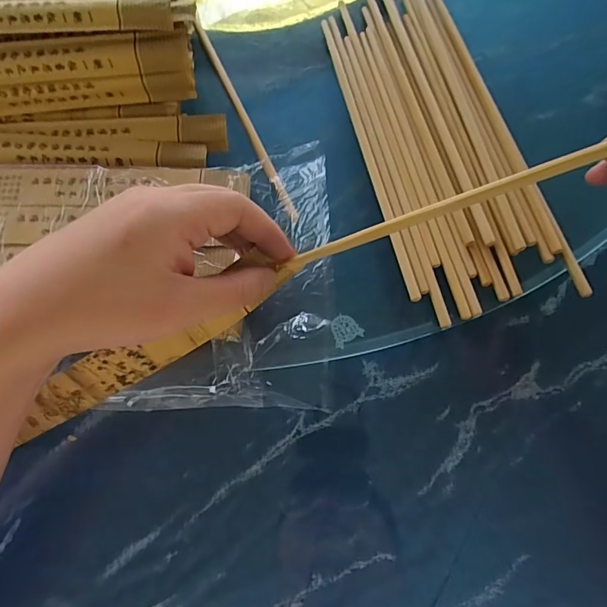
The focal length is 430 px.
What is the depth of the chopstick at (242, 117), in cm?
34.4
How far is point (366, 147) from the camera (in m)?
0.332
